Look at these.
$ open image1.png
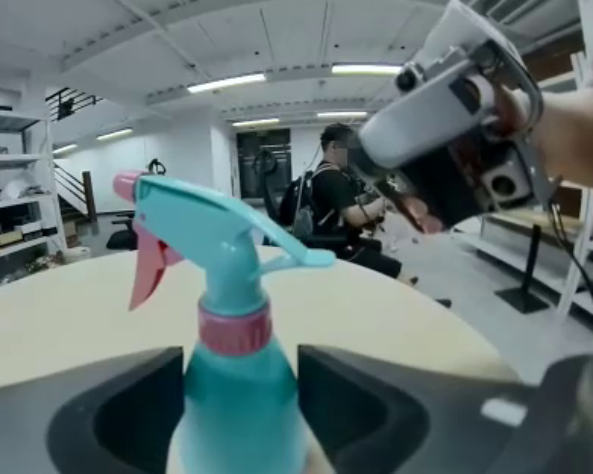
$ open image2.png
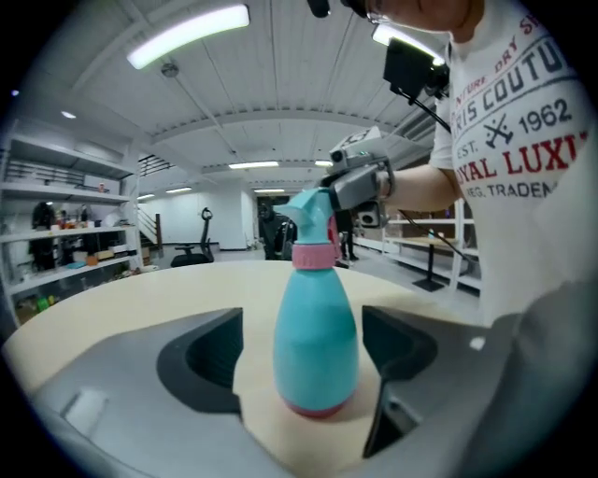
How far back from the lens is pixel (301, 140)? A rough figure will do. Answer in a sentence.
Along the camera's viewing axis, pixel (301, 140) is 9 feet out.
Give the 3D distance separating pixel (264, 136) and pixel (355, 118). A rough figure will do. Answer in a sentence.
The actual distance between pixel (264, 136) and pixel (355, 118) is close to 6 feet.
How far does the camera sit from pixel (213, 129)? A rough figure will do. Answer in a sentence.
The distance from the camera to pixel (213, 129) comes out to 7 feet.
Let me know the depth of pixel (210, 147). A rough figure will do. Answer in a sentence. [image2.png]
The distance from the camera to pixel (210, 147) comes out to 9 feet.
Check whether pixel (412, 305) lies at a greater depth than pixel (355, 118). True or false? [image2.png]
false
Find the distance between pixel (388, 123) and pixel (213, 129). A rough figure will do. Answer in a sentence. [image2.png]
From pixel (388, 123) to pixel (213, 129) it is 11 feet.
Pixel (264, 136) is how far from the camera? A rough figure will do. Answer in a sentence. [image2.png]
The range from the camera to pixel (264, 136) is 8 feet.
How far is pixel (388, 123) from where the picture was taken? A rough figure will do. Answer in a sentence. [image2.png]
The depth of pixel (388, 123) is 7 feet.
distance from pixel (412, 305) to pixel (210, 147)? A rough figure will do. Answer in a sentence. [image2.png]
The distance from pixel (412, 305) to pixel (210, 147) is 14 feet.
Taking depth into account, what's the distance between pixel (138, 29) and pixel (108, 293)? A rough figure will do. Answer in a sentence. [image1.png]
Between pixel (138, 29) and pixel (108, 293), the distance is 10 feet.
